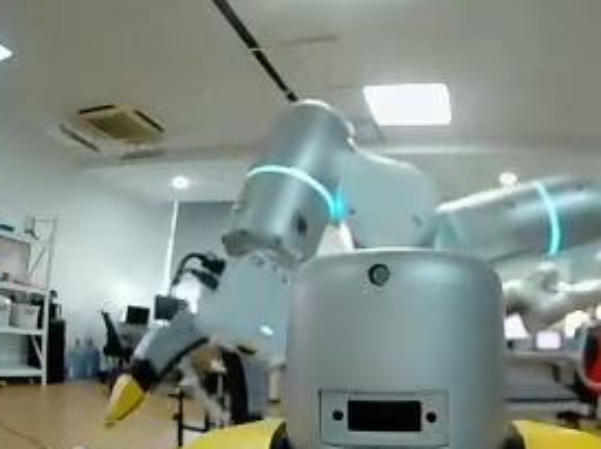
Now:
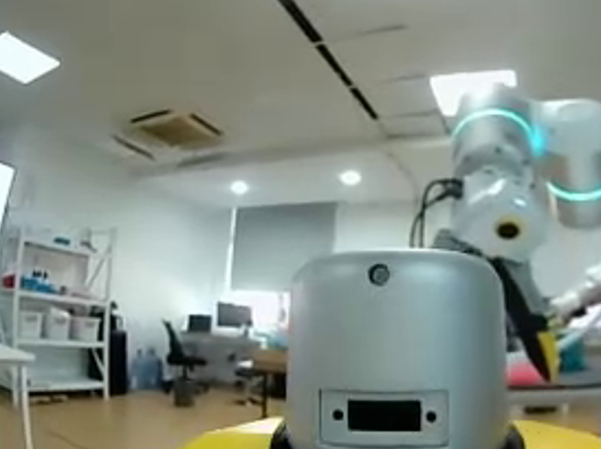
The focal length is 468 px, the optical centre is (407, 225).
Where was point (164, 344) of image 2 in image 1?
[101, 334]
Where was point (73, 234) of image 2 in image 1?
[18, 221]
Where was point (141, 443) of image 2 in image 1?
[76, 431]
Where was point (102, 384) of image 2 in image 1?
[40, 371]
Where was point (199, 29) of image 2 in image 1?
[142, 30]
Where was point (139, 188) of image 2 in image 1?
[83, 178]
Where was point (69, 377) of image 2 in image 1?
[9, 363]
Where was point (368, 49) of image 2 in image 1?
[303, 57]
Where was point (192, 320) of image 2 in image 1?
[130, 311]
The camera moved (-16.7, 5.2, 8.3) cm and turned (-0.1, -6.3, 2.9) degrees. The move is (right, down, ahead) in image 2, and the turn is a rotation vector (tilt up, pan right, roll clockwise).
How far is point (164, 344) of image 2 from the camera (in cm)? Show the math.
Match in image 1: (101, 334)
Lens distortion: too large to triangulate
Depth ≈ 491.2 cm
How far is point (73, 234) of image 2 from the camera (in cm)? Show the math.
Match in image 1: (18, 221)
Lens distortion: too large to triangulate
Depth ≈ 389.8 cm
